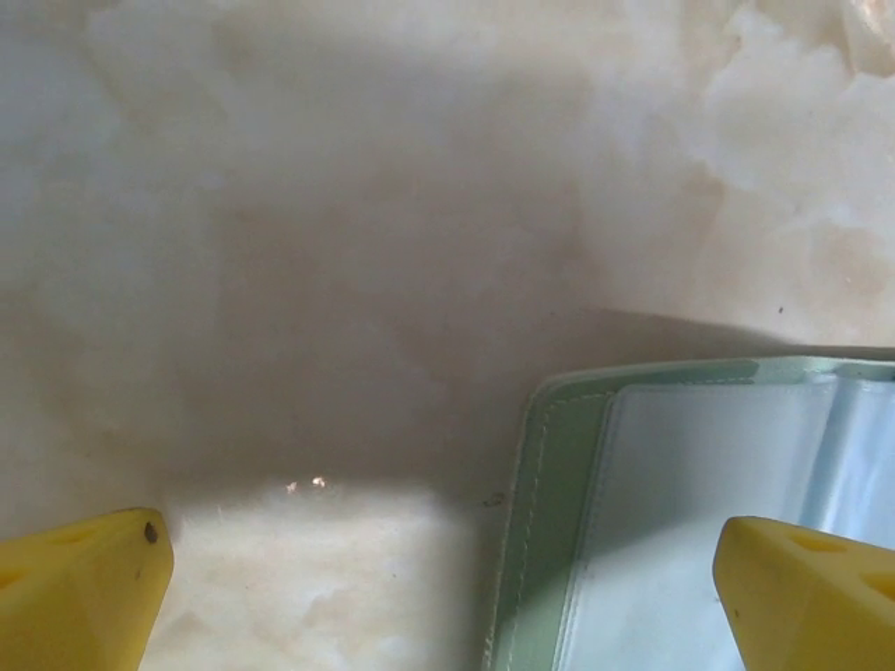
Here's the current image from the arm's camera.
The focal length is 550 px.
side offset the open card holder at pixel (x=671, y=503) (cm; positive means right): 5.0
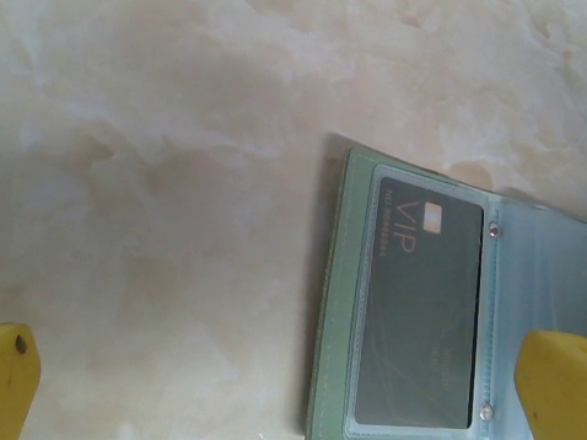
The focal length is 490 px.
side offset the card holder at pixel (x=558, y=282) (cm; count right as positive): 12.3
